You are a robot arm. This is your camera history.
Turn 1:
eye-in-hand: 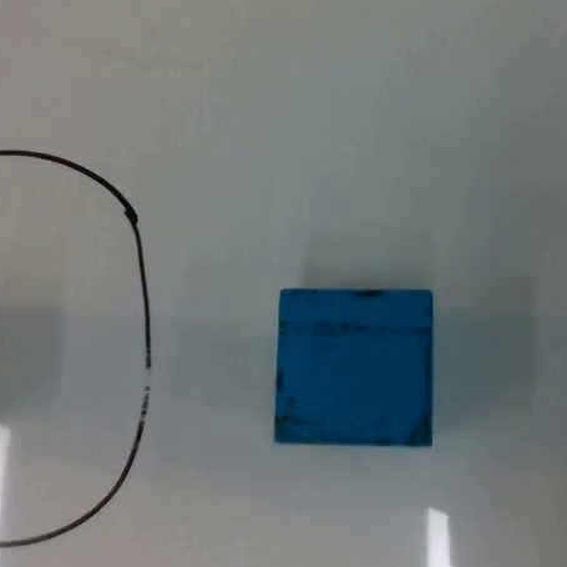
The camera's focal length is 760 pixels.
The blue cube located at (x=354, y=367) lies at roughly 0.238m from the camera.
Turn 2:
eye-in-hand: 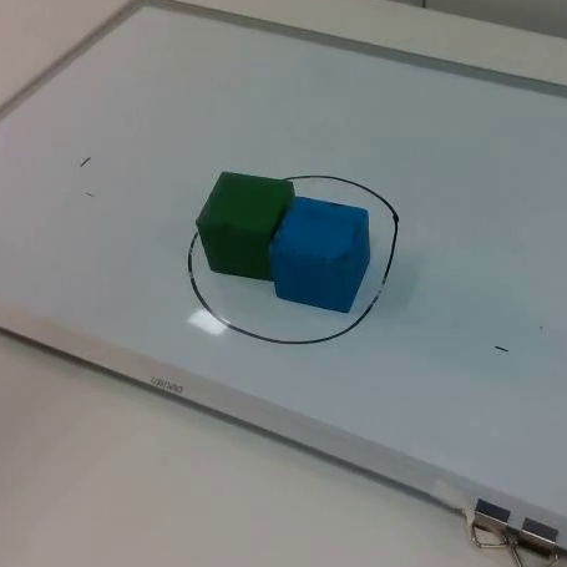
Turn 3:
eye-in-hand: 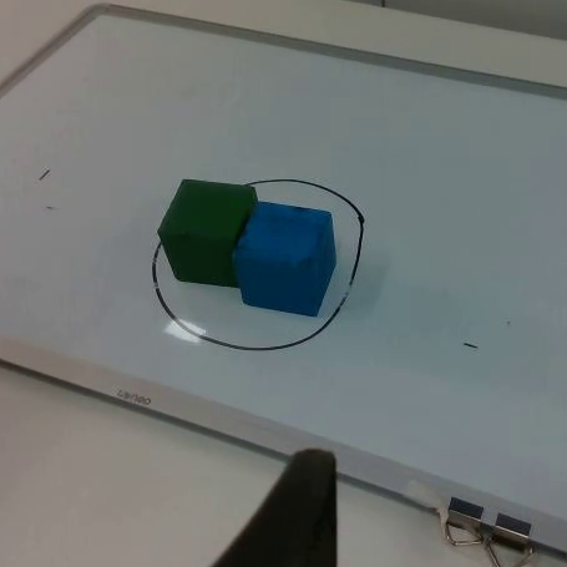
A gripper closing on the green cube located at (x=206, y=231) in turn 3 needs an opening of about 0.052m.
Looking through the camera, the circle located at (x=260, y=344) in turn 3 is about 0.474m away.
